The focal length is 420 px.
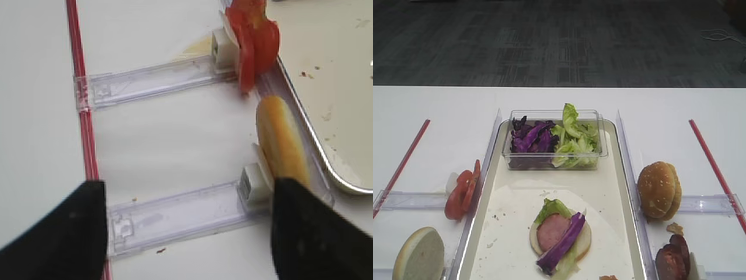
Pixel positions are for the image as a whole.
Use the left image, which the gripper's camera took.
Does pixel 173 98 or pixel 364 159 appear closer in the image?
pixel 364 159

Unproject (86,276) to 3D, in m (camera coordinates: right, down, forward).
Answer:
(-0.023, 0.032, 0.102)

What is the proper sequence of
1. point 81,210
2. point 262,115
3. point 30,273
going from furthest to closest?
point 262,115
point 81,210
point 30,273

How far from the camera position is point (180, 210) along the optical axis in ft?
1.116

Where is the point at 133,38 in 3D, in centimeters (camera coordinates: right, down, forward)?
(-5.4, -10.5, 43.1)

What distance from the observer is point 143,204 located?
0.344m

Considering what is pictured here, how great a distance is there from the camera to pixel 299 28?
0.426 metres

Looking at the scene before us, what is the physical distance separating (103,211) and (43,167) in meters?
0.266

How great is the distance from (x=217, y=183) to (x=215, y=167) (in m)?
0.015

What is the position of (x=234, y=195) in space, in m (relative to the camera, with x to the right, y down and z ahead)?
(0.038, 0.044, 0.344)

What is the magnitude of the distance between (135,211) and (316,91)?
196mm

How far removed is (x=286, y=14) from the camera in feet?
1.434

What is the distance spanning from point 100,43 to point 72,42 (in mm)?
29

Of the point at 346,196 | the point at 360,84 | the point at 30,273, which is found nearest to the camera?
the point at 30,273

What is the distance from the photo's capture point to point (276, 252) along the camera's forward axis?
11.5cm

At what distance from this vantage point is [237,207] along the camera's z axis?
0.339 meters

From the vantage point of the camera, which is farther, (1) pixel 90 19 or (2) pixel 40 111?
(1) pixel 90 19

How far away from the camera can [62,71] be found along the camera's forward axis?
41.4 cm

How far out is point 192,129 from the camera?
0.375m

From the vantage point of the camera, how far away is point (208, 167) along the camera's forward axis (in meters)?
0.357

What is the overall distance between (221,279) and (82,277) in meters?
0.232

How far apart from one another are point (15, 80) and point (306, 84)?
0.914 feet

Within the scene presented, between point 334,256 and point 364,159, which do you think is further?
point 364,159
